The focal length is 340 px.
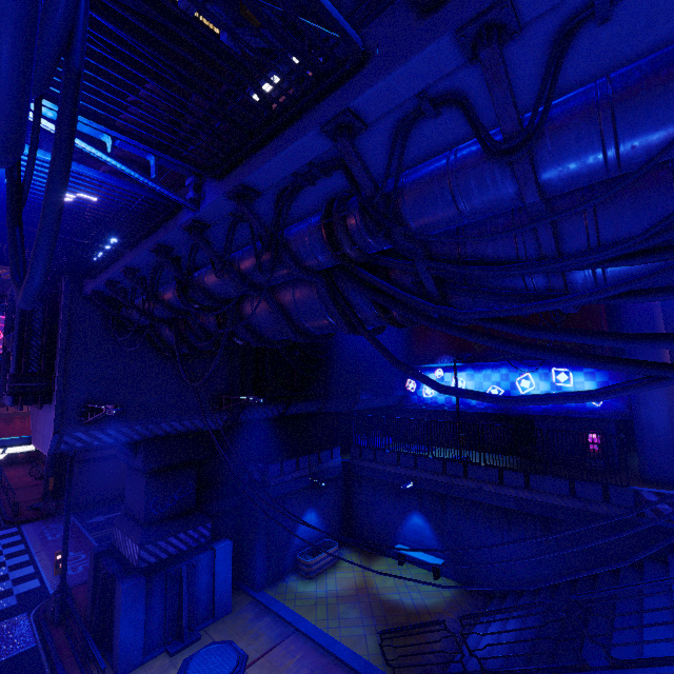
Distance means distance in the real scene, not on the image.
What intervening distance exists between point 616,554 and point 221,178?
1640 centimetres

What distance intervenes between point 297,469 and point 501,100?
56.4 ft

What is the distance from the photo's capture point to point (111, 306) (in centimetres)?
1051

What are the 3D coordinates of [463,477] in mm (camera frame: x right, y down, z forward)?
(5748, 6369, 15266)

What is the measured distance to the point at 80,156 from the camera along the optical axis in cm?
6919

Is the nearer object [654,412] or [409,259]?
[409,259]

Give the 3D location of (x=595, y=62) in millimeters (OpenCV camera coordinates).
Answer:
(2369, -2514, 3088)

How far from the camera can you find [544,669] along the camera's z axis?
25.0 feet

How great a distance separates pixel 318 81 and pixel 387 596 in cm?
1749

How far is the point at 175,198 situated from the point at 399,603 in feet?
53.8

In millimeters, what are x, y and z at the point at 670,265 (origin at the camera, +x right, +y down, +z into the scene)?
(2961, -632, 2994)

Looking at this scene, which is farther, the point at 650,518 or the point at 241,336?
the point at 650,518

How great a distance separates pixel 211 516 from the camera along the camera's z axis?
15.0 meters

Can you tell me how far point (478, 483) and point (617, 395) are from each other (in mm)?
13228

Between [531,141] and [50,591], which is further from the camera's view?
[50,591]

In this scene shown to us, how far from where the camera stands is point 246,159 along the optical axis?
462 cm

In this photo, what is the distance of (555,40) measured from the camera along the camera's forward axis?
107 inches

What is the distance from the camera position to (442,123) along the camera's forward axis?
380 cm

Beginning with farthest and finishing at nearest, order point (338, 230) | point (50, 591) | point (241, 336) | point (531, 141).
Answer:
1. point (50, 591)
2. point (241, 336)
3. point (338, 230)
4. point (531, 141)

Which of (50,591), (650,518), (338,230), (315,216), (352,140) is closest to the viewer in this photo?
(352,140)

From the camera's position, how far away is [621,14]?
8.77 ft

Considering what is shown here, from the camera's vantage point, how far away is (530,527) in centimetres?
1337

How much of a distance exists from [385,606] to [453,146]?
53.5ft
